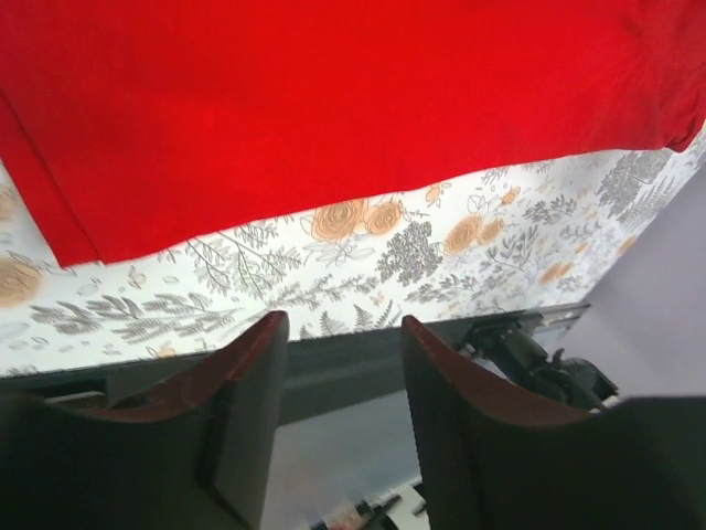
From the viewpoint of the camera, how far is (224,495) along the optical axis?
79mm

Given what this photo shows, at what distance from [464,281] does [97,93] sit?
364 millimetres

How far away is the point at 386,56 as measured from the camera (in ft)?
0.689

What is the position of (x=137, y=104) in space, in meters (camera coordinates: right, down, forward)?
(-0.078, -0.062, 0.161)

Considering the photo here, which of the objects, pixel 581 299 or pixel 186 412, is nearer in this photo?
pixel 186 412

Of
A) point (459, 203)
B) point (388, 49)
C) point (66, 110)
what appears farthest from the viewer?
point (459, 203)

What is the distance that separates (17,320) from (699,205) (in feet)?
2.779

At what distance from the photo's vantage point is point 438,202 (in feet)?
1.063

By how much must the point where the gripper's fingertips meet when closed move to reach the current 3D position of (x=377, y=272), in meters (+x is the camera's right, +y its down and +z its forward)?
(0.028, -0.016, 0.190)

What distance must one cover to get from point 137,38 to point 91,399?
203 millimetres

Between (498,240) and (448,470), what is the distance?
367mm

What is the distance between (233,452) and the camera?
85 mm

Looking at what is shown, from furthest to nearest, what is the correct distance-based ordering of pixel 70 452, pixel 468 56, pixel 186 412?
1. pixel 468 56
2. pixel 186 412
3. pixel 70 452

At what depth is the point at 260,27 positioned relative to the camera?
16.9cm

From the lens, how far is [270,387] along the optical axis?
12.3 cm

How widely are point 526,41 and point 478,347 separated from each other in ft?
1.323

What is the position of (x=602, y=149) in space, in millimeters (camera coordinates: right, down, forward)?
(232, -107, 384)

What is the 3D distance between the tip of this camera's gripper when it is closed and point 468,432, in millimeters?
84

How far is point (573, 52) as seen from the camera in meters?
0.289

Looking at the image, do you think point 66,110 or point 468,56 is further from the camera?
point 468,56

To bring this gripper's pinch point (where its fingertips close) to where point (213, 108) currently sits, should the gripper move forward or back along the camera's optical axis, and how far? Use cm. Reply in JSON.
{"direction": "forward", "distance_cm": 2.9}

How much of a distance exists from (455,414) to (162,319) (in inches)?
8.33

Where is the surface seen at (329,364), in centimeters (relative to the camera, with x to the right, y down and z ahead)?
(-1.4, 8.7, 39.5)

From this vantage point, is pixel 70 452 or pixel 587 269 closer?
pixel 70 452

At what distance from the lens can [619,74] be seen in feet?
1.086

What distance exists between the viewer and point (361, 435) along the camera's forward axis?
0.571 meters

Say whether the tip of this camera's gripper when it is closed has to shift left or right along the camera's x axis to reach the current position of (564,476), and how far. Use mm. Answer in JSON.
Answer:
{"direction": "right", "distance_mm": 25}
